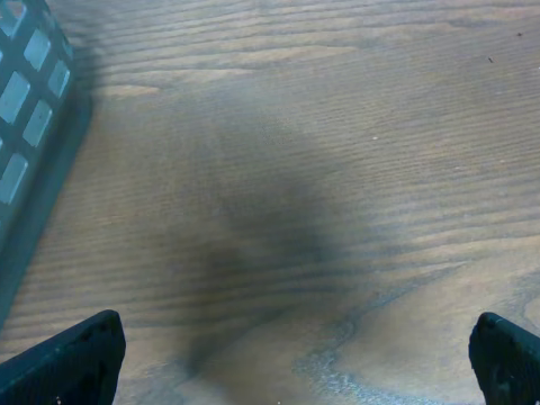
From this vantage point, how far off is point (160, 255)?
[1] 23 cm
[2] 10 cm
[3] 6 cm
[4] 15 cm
[1]
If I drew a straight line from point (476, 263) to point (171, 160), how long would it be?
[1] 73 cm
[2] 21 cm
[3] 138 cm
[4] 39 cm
[2]
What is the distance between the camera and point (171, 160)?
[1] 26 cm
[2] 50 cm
[1]
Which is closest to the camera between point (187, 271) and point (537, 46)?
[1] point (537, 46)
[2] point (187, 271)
[2]
